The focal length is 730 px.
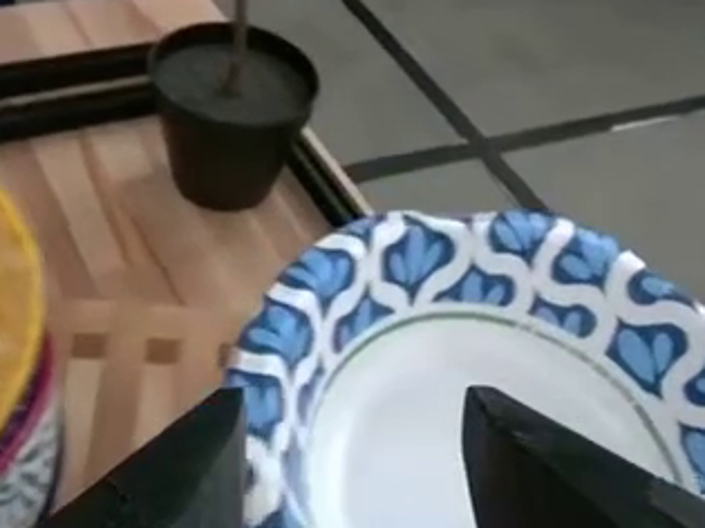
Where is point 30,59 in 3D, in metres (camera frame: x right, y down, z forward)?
(-0.281, -0.179, 0.631)

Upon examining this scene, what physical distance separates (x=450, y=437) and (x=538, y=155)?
1949 mm

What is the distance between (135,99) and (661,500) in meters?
0.590

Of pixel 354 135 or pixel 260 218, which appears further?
pixel 354 135

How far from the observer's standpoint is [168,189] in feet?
1.850

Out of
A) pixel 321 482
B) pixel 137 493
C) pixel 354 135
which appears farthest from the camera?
pixel 354 135

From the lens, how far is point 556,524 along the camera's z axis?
0.252 feet

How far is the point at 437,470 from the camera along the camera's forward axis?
0.237 metres

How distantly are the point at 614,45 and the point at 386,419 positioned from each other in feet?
8.646

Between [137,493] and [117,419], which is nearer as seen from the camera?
[137,493]

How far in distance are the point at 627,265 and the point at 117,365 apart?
0.185 m

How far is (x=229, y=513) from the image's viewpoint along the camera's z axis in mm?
88

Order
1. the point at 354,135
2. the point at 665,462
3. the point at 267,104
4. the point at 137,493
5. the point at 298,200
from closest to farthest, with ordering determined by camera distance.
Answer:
the point at 137,493
the point at 665,462
the point at 267,104
the point at 298,200
the point at 354,135

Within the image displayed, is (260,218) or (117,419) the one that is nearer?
(117,419)

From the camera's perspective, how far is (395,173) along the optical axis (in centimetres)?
192.0

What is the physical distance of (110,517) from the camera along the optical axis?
0.066m

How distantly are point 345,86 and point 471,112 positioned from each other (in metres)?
0.368

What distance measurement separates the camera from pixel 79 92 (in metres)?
0.612

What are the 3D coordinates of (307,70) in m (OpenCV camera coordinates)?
(-0.033, -0.138, 0.535)

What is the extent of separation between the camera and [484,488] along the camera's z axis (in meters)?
0.096

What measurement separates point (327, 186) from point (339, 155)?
1.352 meters

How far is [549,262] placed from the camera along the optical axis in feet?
0.845

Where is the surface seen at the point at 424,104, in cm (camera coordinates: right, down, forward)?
(20.0, -45.4, 214.5)
